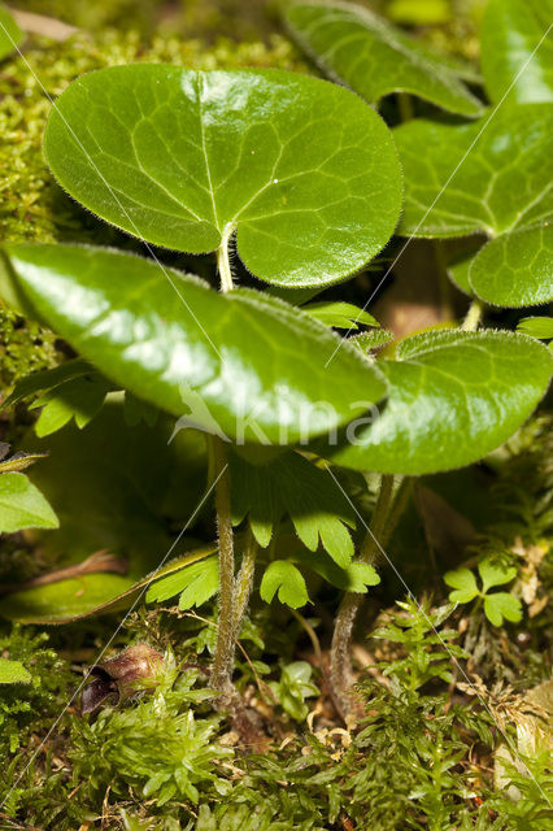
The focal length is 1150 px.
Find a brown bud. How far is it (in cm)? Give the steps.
Position in the image: (120, 677)
Endpoints: (81, 704), (156, 649)
Size in the image = sqrt((156 - 81)^2 + (704 - 649)^2) = 93 px
True size: about 1.6 cm
Depth = focal length * true size / size in the image = 1150 * 1.6 / 93 = 19.8 cm
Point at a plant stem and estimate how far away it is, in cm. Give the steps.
Position in the image: (226, 579)
Endpoints: (216, 436), (223, 704)
Size in the image = sqrt((223 - 216)^2 + (704 - 436)^2) = 268 px
True size: about 4.4 cm
Depth = focal length * true size / size in the image = 1150 * 4.4 / 268 = 18.9 cm
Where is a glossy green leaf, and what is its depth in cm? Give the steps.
Position in the image: (233, 165)
Endpoints: (48, 124), (399, 204)
Size in the image = sqrt((399 - 48)^2 + (204 - 124)^2) = 360 px
True size: about 6.2 cm
Depth = focal length * true size / size in the image = 1150 * 6.2 / 360 = 19.8 cm
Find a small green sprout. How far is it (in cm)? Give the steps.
Position in the image: (488, 582)
Endpoints: (448, 571), (521, 612)
Size in the image = sqrt((521 - 448)^2 + (612 - 571)^2) = 84 px
True size: about 1.5 cm
Depth = focal length * true size / size in the image = 1150 * 1.5 / 84 = 20.5 cm
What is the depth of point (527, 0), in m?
0.274
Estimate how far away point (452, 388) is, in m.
0.167
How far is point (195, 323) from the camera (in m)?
0.156
